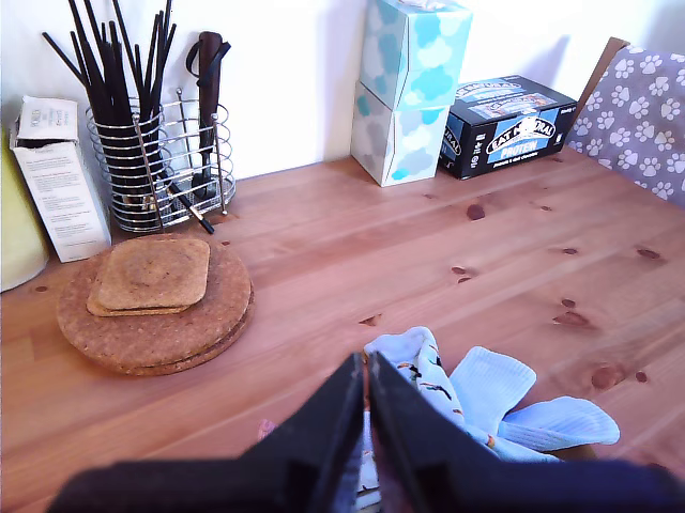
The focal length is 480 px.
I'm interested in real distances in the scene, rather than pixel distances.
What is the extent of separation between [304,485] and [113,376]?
1.452 feet

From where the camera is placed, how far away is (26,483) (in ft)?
1.206

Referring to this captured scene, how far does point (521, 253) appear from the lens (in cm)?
63.0

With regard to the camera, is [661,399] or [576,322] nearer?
[661,399]

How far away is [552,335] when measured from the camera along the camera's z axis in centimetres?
52.4

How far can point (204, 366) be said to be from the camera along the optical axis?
462mm

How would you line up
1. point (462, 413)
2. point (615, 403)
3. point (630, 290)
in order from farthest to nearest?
1. point (630, 290)
2. point (615, 403)
3. point (462, 413)

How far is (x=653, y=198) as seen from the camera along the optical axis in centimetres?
76.4

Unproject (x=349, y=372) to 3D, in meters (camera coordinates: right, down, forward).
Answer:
(0.000, 0.027, 0.117)

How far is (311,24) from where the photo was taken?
63.6 centimetres

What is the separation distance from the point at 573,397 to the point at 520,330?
0.087 metres

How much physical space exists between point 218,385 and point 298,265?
0.183 metres

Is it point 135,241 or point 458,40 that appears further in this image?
point 458,40

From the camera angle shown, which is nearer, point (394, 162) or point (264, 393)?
point (264, 393)

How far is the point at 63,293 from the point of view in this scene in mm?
478

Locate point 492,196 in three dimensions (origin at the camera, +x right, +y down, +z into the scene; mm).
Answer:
(217, -101, 736)

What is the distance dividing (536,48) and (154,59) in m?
0.664

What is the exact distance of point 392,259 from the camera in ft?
1.980

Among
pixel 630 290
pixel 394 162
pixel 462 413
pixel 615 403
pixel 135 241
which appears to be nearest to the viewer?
pixel 462 413

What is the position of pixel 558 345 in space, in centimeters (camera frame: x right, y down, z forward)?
(22.0, 8.8, 51.4)

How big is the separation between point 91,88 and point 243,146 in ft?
0.800

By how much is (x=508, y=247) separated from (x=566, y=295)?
0.326ft

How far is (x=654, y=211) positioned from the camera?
735mm
